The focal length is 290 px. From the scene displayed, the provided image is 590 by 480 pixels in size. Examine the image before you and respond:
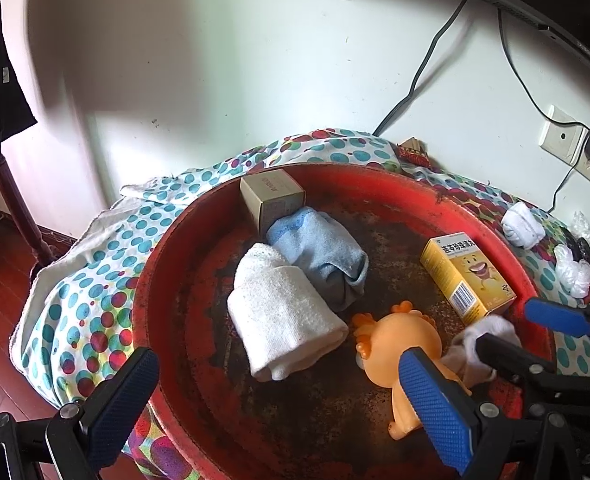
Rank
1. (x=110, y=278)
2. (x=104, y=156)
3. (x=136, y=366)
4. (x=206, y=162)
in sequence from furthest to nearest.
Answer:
(x=104, y=156) > (x=206, y=162) > (x=110, y=278) > (x=136, y=366)

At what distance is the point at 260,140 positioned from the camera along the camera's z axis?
0.512 m

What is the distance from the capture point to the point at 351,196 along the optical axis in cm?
32.2

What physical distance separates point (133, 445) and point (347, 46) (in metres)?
0.526

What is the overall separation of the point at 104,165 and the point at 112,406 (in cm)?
79.2

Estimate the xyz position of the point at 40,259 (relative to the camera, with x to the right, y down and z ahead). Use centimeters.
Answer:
(-83.8, 3.8, 66.6)

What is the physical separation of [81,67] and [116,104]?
0.166 meters

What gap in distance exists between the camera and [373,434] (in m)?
0.137

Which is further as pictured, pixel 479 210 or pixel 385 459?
pixel 479 210

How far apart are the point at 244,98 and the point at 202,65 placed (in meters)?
0.107

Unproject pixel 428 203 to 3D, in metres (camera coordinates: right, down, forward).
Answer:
(0.151, -0.043, 0.297)

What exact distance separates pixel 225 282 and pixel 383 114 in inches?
14.79

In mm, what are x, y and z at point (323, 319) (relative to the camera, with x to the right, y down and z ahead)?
(15, 42, 147)

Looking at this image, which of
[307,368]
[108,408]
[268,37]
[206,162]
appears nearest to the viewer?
[108,408]

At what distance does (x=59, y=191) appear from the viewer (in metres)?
0.771

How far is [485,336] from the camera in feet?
0.428

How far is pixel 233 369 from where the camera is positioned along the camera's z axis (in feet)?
0.534

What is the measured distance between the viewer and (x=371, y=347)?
5.86 inches

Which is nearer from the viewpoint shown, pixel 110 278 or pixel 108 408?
pixel 108 408

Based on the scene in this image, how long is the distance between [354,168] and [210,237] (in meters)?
0.173

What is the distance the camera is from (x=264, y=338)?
0.462 ft

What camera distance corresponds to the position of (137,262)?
1.167ft

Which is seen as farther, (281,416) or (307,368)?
(307,368)
